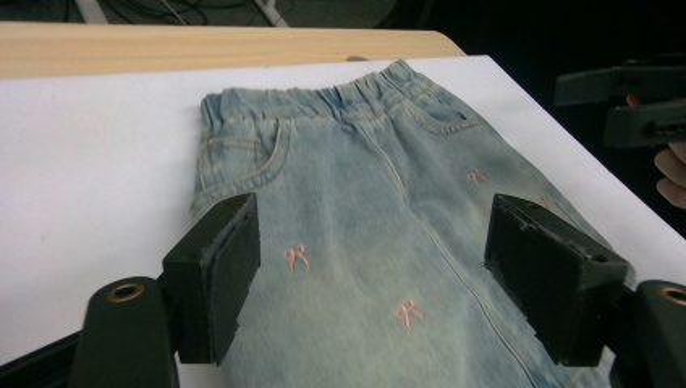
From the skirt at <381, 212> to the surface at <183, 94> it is 0.184 m.
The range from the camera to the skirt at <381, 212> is 0.255 m.
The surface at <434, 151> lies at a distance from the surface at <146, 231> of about 0.247 m.
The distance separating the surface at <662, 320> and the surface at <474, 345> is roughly 0.190 m.
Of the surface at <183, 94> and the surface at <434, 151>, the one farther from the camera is the surface at <434, 151>.
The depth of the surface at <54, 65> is 0.280 m.
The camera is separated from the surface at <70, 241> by 0.188 m.
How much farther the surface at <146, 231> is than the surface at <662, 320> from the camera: 0.150 m.
